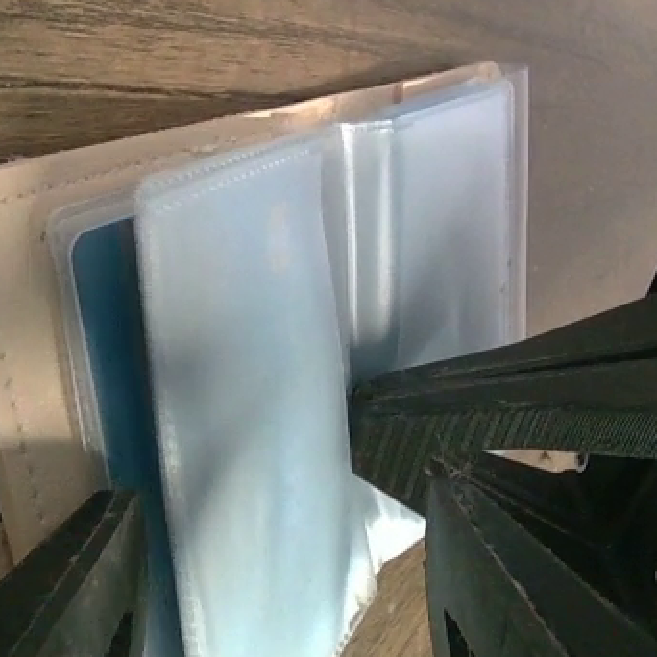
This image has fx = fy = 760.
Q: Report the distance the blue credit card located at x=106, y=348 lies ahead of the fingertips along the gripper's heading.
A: 0.3 inches.
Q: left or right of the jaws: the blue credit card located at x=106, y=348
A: Left.
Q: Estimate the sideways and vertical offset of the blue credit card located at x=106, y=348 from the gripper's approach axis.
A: 0.9 inches left, 0.9 inches up.
